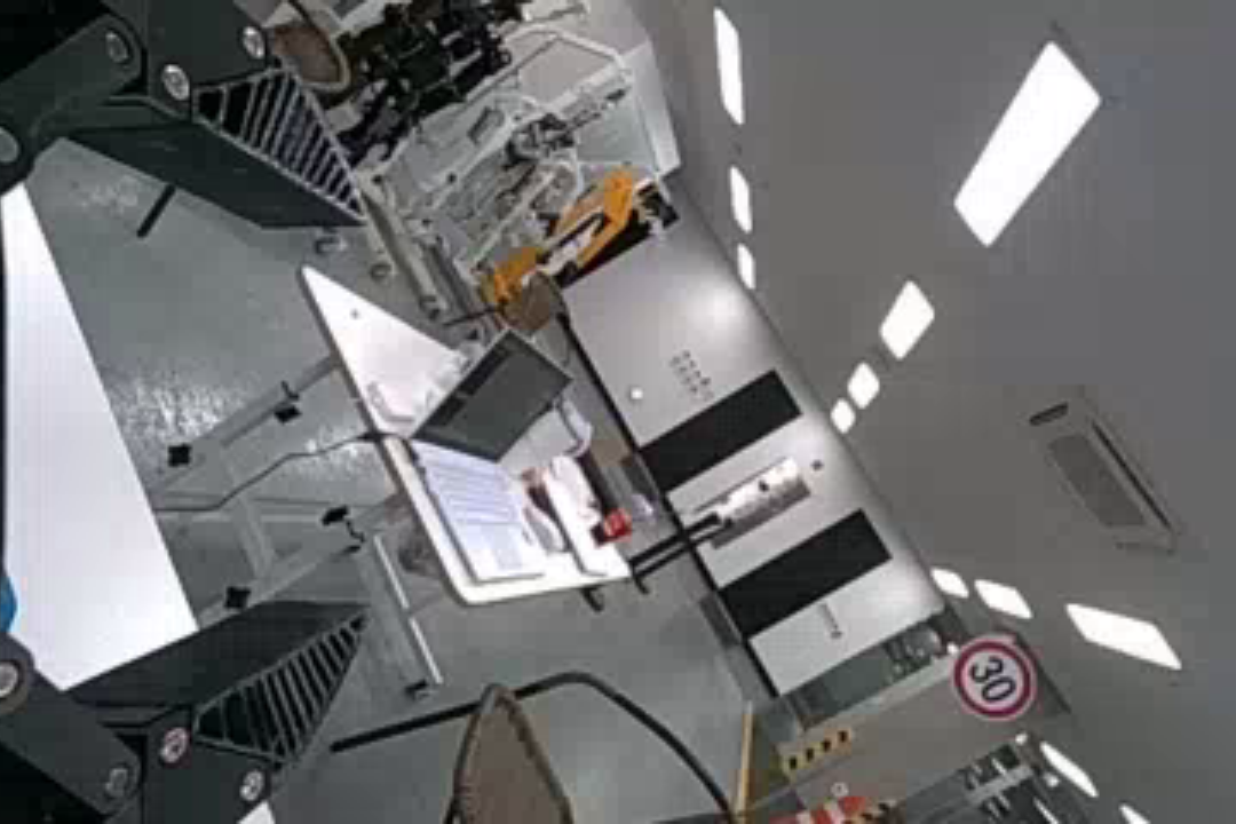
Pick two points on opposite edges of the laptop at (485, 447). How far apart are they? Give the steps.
Real size: about 35.1 cm
Edge pixels: (470, 567), (499, 339)
Apparent size = sqrt((499 - 470)^2 + (567 - 339)^2) = 230 px
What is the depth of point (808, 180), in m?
5.495
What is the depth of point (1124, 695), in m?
5.346
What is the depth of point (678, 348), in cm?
902.6
